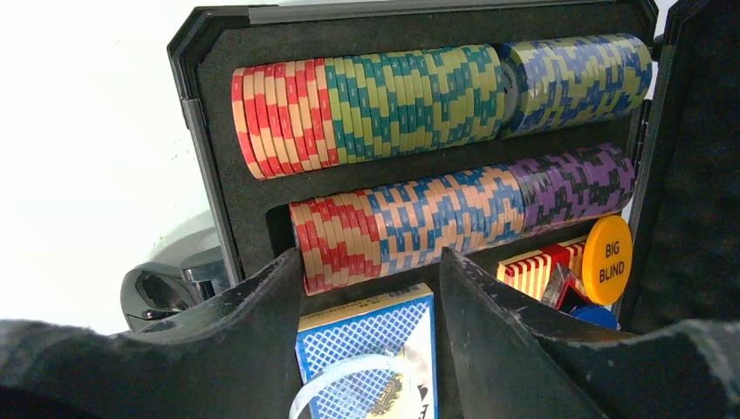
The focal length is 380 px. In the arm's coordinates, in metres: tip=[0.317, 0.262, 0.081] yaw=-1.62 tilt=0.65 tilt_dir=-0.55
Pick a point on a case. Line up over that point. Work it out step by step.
Case: pixel (676, 137)
Spot straight below the gripper: (371, 254)
Gap right in the image ≈ 0.168 m
Gap up in the image ≈ 0.038 m
Image right, in the arm's axes = (cos(yaw), sin(yaw)) = (cos(-1.62), sin(-1.62)) = (-0.049, -0.999)
Image up, in the arm's axes = (-sin(yaw), cos(yaw)) = (0.999, -0.049)
Move = gap right × image right + gap up × image up = 0.168 × (-0.049, -0.999) + 0.038 × (0.999, -0.049) = (0.030, -0.170) m
Target = tip + move = (0.317, 0.262) + (0.030, -0.170) = (0.347, 0.092) m
Distance to move = √(0.030² + (-0.170)²) = 0.173 m
Lined up before moving (within 0.02 m)? 0.173 ≥ 0.02, so no
